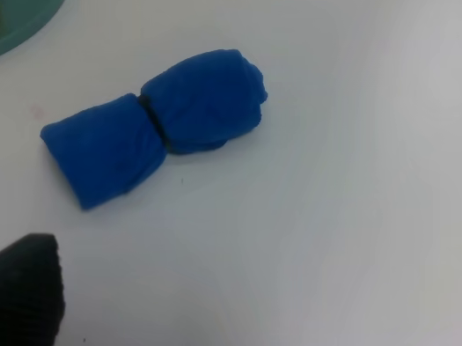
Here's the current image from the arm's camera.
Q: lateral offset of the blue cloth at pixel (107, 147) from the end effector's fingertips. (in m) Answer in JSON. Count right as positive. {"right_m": -0.113}
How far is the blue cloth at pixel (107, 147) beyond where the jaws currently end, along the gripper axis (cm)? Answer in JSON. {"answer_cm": 23.3}
